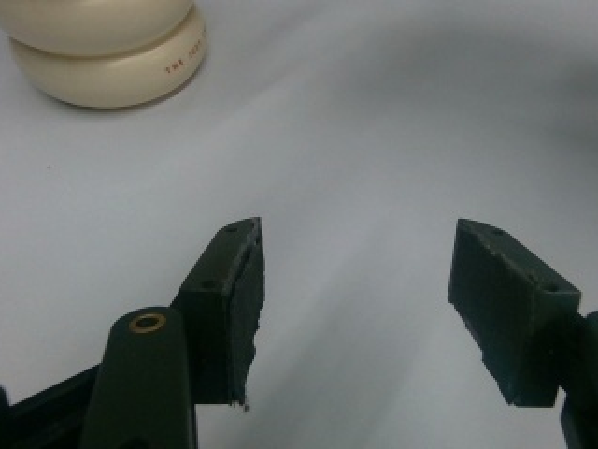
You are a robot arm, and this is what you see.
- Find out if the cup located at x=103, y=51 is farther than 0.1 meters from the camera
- yep
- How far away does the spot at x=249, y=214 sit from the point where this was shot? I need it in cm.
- 20.2 centimeters
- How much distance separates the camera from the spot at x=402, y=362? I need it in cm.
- 16.6 centimeters
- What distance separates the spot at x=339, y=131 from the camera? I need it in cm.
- 23.4 centimeters
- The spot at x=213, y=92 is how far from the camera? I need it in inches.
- 9.7 inches
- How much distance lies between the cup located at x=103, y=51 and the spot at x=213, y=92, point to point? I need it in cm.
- 6.3 centimeters
